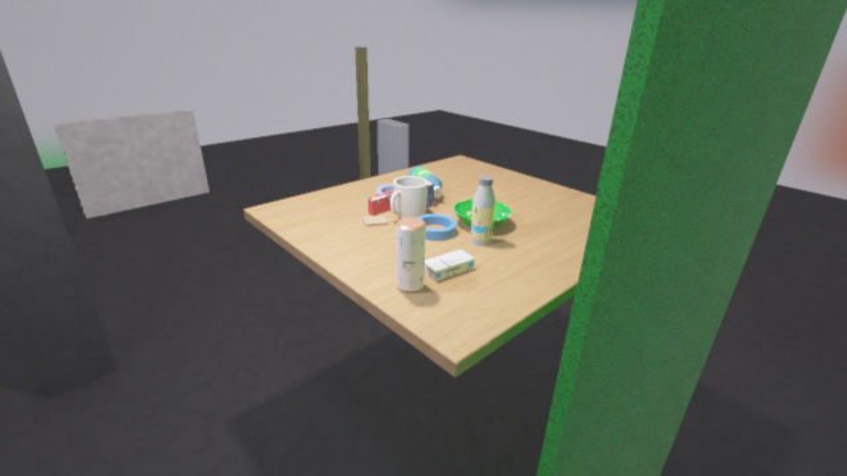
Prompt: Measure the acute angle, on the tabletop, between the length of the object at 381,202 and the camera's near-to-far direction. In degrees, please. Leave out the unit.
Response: 45

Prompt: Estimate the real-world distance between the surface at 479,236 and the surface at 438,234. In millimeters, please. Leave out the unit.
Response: 94

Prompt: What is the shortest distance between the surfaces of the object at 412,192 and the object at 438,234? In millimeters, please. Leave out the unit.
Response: 26

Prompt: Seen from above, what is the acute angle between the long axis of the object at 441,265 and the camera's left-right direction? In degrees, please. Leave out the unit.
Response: 34

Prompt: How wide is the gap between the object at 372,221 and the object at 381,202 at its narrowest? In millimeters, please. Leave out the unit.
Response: 21

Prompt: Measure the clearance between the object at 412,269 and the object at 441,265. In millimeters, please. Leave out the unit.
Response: 23

